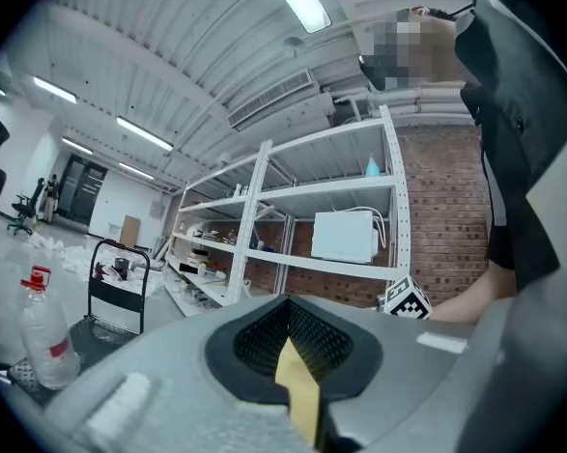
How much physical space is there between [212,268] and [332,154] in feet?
7.485

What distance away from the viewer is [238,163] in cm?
138.4

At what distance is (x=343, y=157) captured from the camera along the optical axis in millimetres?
1081

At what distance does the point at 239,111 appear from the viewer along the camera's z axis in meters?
1.522

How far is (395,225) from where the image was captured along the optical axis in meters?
0.909

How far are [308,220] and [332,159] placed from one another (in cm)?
63.8

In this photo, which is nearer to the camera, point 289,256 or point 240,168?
point 289,256

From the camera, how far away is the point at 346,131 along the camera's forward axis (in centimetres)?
78.8

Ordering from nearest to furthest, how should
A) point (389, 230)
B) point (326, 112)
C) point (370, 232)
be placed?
point (370, 232) < point (389, 230) < point (326, 112)

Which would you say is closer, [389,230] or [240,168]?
[389,230]

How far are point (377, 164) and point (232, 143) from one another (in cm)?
249.6

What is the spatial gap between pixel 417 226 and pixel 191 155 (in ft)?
13.714

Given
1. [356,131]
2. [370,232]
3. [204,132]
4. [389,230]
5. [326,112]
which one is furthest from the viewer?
[204,132]

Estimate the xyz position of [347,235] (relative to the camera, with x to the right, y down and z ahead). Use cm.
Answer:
(30.5, 4.2, 66.6)

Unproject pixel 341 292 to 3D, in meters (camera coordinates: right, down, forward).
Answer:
(0.500, 0.571, 1.157)

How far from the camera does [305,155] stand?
114.7cm

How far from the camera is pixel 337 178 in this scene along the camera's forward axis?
138.7 cm

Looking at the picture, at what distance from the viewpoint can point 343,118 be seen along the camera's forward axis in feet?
4.643

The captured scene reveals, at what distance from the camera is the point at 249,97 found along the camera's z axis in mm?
1511

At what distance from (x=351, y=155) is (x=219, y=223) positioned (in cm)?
217.9

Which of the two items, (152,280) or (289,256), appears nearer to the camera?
(289,256)

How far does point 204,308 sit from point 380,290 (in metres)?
1.899

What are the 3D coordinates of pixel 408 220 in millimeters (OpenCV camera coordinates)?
(520, -22, 501)
